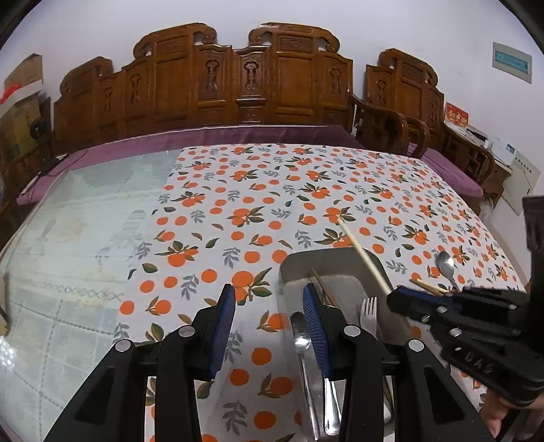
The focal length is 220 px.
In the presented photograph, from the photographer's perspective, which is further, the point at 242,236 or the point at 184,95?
the point at 184,95

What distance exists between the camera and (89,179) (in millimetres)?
479

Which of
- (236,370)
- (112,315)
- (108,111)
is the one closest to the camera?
(236,370)

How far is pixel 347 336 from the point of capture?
73 millimetres

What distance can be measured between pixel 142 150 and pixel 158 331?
3.163ft

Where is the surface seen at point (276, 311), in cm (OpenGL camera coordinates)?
(0.5, -10.5, -23.9)

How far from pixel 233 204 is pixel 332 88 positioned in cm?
110.9

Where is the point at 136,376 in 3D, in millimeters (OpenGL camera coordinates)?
(-49, -55, -52)

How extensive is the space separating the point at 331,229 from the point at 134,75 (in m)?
1.415

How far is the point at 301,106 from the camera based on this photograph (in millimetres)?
1123

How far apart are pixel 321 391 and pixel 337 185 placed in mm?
398

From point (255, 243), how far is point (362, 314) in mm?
178

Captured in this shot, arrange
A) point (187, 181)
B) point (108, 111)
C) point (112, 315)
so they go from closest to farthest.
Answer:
point (112, 315), point (187, 181), point (108, 111)

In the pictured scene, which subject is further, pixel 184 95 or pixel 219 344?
pixel 184 95

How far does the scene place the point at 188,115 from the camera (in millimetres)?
1086

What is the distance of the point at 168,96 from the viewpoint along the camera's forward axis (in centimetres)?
102.0

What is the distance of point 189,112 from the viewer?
108.0 cm

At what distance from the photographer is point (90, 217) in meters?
0.355

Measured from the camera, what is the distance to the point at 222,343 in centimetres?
8.3

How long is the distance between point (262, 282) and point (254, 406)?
153mm

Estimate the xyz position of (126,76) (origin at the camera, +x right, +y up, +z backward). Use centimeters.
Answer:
(-88.5, 91.5, -90.3)

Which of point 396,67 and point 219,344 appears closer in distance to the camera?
point 219,344

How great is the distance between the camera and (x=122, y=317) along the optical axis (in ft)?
0.684
